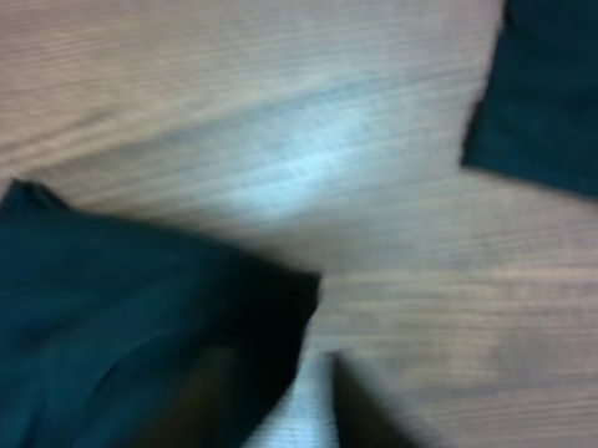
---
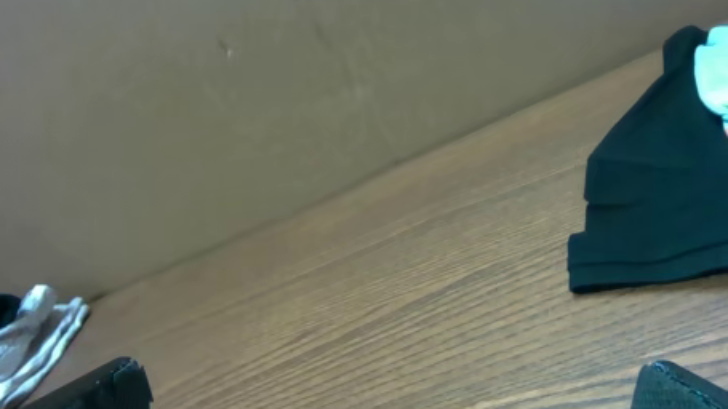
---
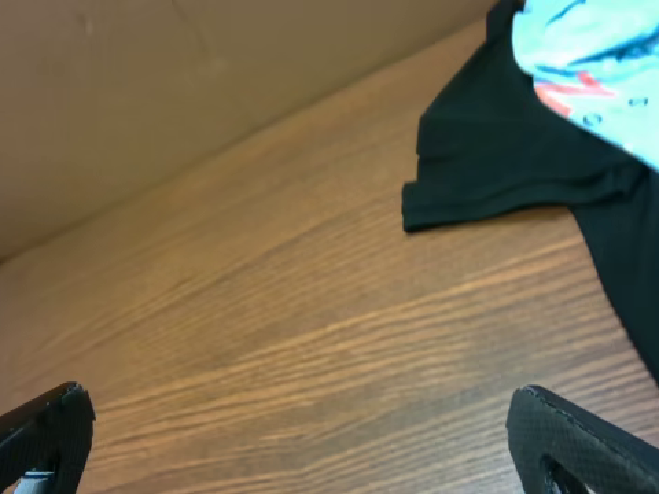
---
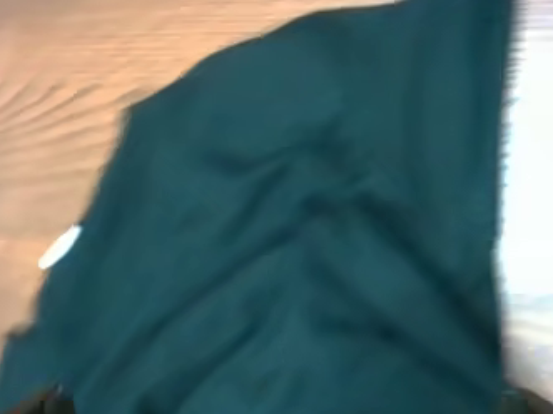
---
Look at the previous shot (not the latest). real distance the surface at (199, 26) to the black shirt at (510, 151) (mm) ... 378
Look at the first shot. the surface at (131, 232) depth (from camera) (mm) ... 246
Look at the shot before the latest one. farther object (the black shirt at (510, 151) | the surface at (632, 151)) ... black shirt at (510, 151)
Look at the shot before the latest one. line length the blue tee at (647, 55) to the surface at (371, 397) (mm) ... 317
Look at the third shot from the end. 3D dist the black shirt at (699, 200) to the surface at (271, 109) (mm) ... 446
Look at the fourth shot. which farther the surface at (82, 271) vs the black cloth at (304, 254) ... surface at (82, 271)
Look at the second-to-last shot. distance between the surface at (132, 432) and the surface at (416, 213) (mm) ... 272
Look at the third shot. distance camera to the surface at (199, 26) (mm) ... 506
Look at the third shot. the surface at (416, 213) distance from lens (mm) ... 344
